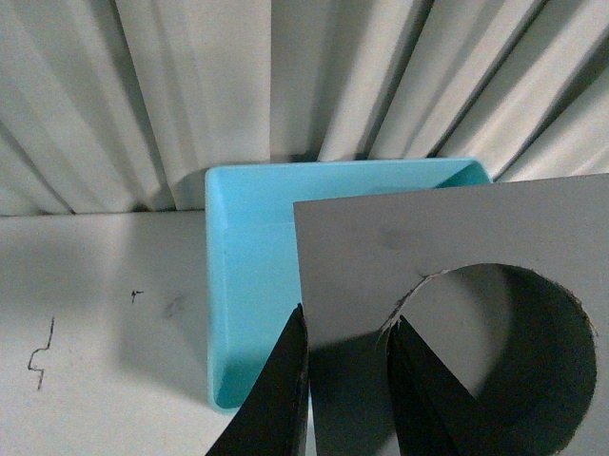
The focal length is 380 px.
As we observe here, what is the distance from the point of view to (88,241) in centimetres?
44.5

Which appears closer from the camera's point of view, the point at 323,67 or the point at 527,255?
the point at 527,255

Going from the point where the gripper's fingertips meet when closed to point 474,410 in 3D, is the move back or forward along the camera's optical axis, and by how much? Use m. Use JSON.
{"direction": "back", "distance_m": 0.036}

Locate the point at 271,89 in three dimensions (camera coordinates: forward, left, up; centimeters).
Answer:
(34.6, 3.0, 13.2)

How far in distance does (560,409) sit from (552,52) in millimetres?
326

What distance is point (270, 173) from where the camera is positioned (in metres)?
0.41

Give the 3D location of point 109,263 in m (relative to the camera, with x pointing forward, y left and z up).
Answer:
(0.433, 0.222, -0.034)

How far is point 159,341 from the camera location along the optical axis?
0.39 m

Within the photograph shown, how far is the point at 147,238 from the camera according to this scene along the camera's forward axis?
0.45m

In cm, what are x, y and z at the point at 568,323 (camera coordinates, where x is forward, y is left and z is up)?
(9.8, -6.9, -2.4)

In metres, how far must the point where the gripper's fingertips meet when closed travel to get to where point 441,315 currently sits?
0.03

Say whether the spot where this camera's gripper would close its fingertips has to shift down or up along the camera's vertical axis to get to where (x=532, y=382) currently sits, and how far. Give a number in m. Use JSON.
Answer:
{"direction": "down", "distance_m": 0.020}

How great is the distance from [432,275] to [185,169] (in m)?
0.35

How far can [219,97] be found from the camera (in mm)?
318

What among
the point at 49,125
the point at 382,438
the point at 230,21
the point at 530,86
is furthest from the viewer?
the point at 530,86

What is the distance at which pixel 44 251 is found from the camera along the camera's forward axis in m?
0.43

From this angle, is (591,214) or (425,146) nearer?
(591,214)

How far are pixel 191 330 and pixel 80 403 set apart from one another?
11.7cm

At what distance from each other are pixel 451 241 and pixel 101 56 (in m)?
0.30

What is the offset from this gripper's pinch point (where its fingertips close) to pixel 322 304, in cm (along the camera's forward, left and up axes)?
(-0.9, 0.4, 0.4)

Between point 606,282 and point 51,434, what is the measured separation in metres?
0.42

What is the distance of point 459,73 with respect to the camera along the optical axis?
1.068ft

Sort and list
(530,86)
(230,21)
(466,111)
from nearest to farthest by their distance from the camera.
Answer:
(230,21) < (530,86) < (466,111)

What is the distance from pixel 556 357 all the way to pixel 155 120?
1.079 feet

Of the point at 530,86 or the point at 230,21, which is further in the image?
the point at 530,86

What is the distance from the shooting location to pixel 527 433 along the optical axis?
100 millimetres

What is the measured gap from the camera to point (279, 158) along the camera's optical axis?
426 millimetres
